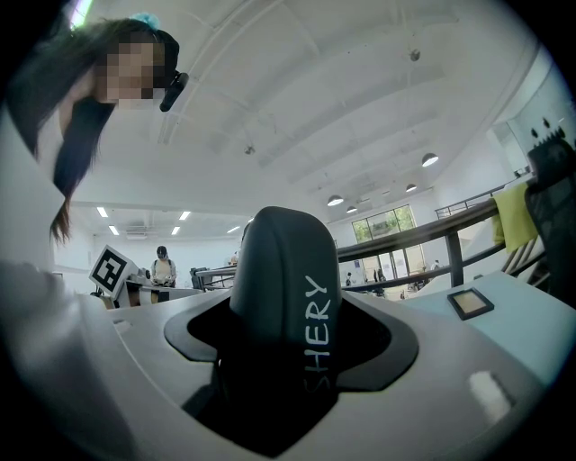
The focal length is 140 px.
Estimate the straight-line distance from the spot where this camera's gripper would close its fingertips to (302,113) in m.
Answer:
3.255

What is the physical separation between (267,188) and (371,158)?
135.45 inches

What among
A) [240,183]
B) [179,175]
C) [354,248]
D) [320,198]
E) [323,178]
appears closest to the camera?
[354,248]

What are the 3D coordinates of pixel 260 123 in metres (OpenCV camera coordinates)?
(-0.573, -2.040, 2.310)

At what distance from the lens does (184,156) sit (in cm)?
212.3

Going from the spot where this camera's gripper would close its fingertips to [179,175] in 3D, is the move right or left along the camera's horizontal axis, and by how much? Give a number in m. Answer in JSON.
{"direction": "left", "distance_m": 2.051}

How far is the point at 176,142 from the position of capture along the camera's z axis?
6.442ft

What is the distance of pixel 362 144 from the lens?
10.407 feet

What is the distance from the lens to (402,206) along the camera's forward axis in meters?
4.823

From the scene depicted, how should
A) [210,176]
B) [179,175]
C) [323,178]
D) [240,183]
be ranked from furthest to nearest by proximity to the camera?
[323,178], [240,183], [210,176], [179,175]

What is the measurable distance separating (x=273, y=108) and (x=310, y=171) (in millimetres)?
2216

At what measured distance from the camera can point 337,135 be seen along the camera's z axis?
2954 mm

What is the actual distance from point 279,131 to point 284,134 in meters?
0.164

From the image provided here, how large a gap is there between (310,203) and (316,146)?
274.6 centimetres

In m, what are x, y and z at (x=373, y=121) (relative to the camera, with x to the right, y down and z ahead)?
(2.052, -2.542, 2.483)

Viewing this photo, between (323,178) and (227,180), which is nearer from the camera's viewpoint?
(227,180)

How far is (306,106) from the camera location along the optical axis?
217.5 centimetres

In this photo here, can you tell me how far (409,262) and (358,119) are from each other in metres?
6.138

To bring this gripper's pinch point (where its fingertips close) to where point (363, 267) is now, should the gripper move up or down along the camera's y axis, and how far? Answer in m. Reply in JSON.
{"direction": "down", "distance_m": 2.060}

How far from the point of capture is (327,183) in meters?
4.751

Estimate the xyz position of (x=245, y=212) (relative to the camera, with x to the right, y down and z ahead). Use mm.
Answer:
(-1072, -315, 3209)

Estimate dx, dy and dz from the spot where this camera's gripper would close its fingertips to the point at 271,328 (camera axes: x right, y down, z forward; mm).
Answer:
(-5, 15, -29)

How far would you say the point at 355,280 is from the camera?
20.351ft

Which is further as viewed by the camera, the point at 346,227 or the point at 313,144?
the point at 346,227

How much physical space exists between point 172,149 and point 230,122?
1256 millimetres

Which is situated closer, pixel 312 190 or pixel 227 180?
pixel 227 180

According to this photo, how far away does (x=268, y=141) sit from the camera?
9.222 feet
